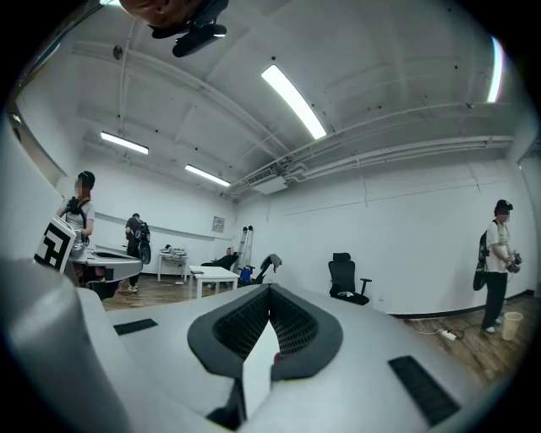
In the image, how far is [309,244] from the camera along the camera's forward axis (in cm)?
276.6

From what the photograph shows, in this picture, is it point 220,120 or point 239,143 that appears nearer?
point 220,120

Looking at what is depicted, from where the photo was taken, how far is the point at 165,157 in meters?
2.770

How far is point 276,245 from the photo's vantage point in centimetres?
337.4

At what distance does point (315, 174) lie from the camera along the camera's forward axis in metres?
2.507

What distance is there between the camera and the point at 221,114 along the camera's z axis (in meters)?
1.781

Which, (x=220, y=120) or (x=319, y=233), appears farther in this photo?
(x=319, y=233)

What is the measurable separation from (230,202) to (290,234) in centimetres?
292.8

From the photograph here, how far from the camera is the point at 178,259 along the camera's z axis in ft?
9.833

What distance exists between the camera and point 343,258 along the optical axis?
2126mm

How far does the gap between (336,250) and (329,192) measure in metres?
1.299

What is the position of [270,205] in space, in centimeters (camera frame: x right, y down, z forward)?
(-0.2, -47.5, 387.1)

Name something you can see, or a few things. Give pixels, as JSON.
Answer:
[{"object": "person", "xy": [496, 261]}]

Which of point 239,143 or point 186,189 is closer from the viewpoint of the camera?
point 239,143

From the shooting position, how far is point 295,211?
3.224 m

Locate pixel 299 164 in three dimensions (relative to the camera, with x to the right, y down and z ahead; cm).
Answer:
(63.5, -124.5, 265.2)

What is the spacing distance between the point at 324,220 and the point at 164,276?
4.669 m

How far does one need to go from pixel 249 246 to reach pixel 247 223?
2.750ft
